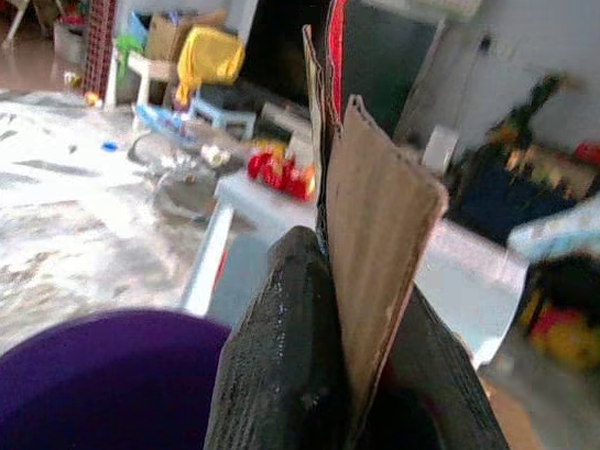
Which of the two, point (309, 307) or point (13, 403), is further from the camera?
point (13, 403)

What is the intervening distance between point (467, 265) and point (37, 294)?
3.654ft

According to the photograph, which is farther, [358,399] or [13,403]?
[13,403]

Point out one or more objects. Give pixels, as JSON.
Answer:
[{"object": "flat brown cardboard scrap", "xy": [379, 236]}]

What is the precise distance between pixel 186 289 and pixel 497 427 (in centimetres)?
119.9

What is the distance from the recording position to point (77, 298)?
1.21 meters

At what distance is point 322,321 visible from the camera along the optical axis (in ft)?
0.21

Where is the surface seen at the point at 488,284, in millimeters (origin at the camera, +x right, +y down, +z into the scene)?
(427, 134, 1028)

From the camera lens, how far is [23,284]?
119.4 centimetres

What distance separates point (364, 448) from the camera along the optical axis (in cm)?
6.7

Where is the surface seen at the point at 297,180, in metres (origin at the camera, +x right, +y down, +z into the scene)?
(-0.006, -0.106, 1.073)

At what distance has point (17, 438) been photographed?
0.35 meters

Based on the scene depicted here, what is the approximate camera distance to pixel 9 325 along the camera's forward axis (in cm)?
107.2

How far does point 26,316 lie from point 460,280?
1.06m

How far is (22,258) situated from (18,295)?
0.546 feet

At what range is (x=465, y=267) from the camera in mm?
1063

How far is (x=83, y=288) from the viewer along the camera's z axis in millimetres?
1252
